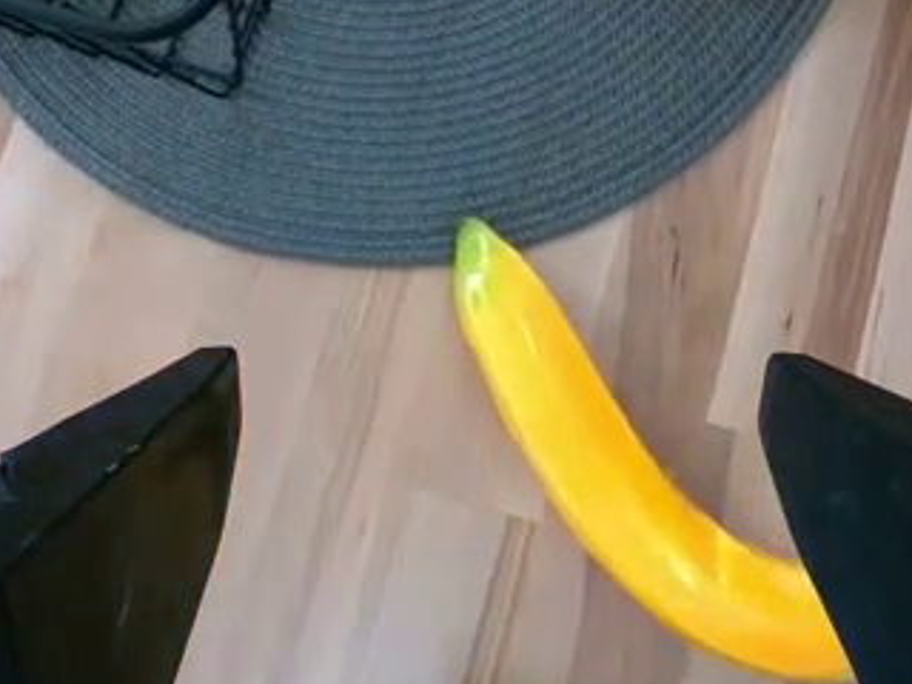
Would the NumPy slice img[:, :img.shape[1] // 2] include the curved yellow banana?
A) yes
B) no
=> B
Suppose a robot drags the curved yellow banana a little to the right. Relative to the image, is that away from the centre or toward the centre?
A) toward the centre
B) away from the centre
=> B
